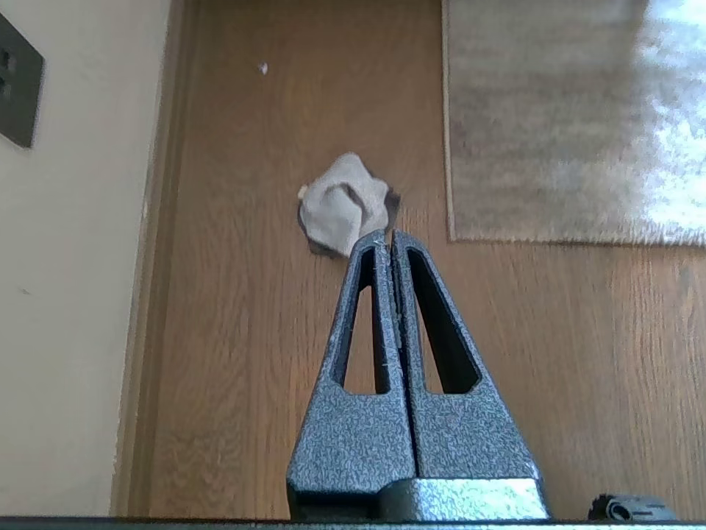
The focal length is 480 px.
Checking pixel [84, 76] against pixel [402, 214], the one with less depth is pixel [84, 76].
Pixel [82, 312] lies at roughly 47.9 centimetres from the camera.
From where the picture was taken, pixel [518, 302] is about 68.4 centimetres away.
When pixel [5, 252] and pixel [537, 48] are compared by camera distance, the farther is pixel [537, 48].
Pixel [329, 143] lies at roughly 73.0 centimetres from the camera.
